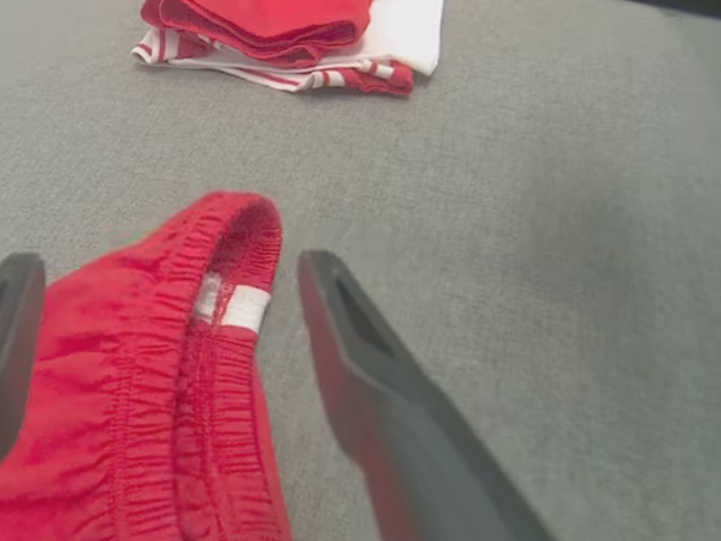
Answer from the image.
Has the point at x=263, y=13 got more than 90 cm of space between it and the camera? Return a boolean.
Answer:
False
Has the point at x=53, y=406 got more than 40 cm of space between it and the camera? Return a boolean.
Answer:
False
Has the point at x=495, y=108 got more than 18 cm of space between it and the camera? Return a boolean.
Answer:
True
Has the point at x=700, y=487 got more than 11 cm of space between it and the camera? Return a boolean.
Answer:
True
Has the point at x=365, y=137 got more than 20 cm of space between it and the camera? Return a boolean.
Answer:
True
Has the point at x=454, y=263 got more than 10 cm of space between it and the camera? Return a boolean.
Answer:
True
